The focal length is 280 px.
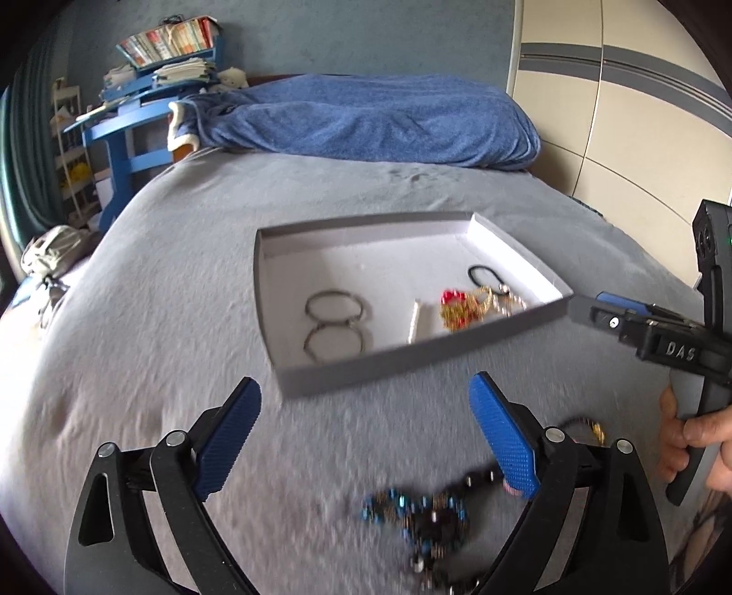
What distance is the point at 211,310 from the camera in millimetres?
231

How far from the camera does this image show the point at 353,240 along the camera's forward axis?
0.330 meters

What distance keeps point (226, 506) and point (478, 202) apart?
630mm

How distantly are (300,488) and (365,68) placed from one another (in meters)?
1.891

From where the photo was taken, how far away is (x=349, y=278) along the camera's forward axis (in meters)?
0.283

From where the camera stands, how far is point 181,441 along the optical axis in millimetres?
63

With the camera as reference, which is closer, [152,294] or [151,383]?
[151,383]

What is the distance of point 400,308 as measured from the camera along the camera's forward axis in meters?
0.254

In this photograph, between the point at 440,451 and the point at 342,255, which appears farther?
the point at 342,255

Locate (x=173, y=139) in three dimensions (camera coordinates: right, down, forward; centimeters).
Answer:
(-63.2, -53.4, 64.5)

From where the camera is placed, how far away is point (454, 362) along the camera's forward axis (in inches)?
8.26

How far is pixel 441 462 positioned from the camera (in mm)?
147

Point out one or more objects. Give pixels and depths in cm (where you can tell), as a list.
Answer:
- wardrobe wall [641,114]
- black hair tie [484,277]
- pearl hair clip [416,320]: 23.9 cm
- shallow grey tray [411,361]: 19.1 cm
- blue blanket [366,121]: 80.7 cm

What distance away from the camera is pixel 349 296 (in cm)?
26.0

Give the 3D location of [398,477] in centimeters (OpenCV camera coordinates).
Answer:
(1.9, 10.1, 14.0)

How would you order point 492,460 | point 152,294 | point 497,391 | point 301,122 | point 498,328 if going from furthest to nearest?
1. point 301,122
2. point 152,294
3. point 498,328
4. point 492,460
5. point 497,391

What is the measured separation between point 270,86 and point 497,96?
0.975 metres

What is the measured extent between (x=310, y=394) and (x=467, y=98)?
1.178 meters
